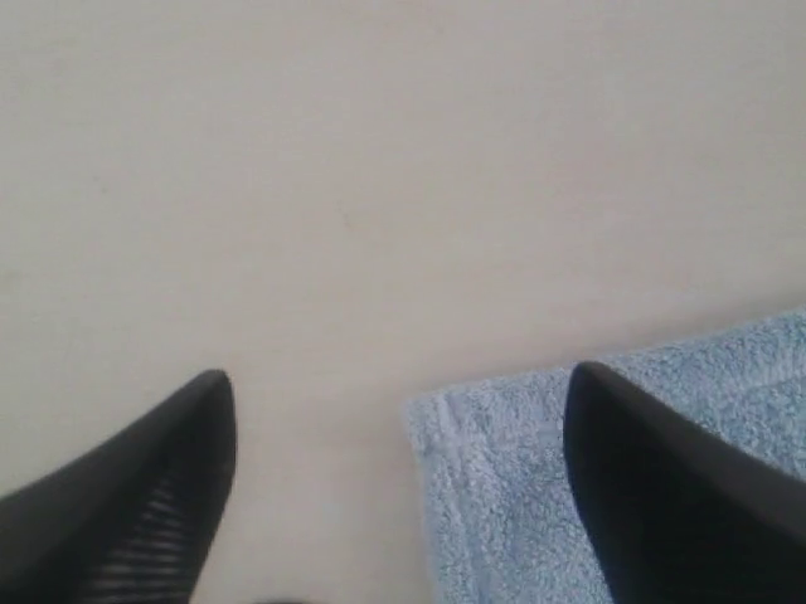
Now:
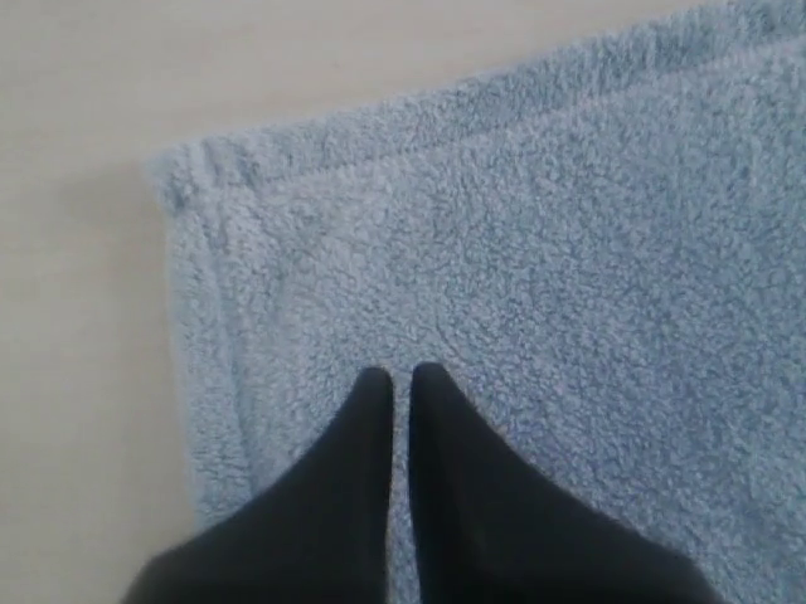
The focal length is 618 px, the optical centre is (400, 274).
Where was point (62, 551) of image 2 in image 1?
out of view
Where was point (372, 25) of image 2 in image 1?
[581, 300]
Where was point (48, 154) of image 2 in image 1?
[325, 396]
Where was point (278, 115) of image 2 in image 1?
[506, 374]
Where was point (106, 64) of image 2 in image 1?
[367, 323]
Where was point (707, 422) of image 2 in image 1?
out of view
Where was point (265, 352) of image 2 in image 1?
[506, 588]
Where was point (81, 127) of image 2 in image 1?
[349, 375]
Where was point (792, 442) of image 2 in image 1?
out of view
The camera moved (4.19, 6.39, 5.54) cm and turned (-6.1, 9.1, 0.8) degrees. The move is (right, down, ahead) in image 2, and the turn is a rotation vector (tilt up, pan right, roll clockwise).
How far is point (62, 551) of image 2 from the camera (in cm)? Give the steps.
Same point in image 1: out of view, so can't triangulate
Depth by eye ~ 17.3 cm
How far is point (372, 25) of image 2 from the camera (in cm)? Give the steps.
Same point in image 1: (581, 300)
Lens distortion: small
With the camera's turn undone = (581, 300) rotated by (6.1, -9.1, -0.8) degrees = (478, 232)
Disparity in y = 232 - 25 = 207 px
Pixels from centre = 232 - 274 = -42 px
Depth = (focal length * move down - pixels from centre * move ahead) / disparity = (618 * 6.39 - (-42) * 5.54) / 207 = (3949.02 - (-232.68)) / 207 = 4181.7 / 207 = 20.2 cm
